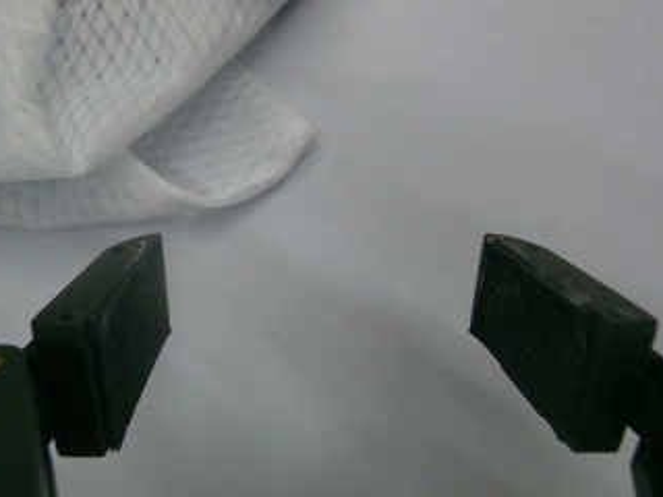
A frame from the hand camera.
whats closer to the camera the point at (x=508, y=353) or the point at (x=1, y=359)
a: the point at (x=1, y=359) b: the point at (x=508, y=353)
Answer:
a
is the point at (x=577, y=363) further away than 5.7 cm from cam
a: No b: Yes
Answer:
b
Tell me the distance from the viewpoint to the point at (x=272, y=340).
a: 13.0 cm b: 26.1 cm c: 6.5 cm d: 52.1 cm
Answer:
a
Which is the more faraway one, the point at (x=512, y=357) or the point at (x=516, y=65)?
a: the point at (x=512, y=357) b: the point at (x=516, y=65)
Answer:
b
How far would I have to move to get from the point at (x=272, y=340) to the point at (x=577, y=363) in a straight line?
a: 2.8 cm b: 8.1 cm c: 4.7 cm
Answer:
b
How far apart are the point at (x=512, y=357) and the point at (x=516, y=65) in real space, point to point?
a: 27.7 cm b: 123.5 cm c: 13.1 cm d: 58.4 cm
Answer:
c
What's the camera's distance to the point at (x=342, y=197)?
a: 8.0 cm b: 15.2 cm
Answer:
b
